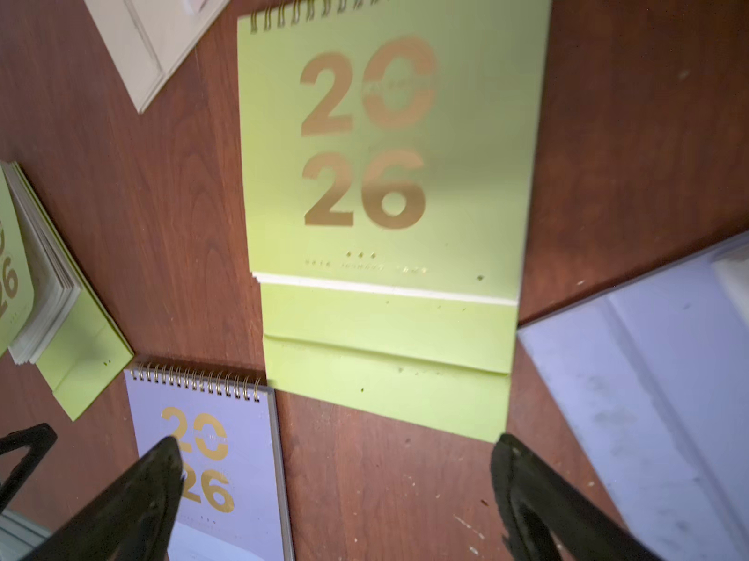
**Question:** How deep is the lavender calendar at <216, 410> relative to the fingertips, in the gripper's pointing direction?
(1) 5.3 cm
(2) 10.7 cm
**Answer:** (2)

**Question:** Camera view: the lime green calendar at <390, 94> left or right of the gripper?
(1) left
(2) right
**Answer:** (2)

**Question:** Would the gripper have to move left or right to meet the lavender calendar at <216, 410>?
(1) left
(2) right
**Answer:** (1)

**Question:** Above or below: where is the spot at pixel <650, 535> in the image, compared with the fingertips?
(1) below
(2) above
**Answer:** (1)

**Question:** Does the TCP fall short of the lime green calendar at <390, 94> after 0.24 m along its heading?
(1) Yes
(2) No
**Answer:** (2)

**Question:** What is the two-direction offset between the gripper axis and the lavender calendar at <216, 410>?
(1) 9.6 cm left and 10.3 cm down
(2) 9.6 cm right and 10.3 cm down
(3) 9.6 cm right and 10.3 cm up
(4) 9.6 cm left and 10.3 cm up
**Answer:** (1)

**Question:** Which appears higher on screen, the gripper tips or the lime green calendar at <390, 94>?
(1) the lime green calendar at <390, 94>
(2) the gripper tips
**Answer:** (1)

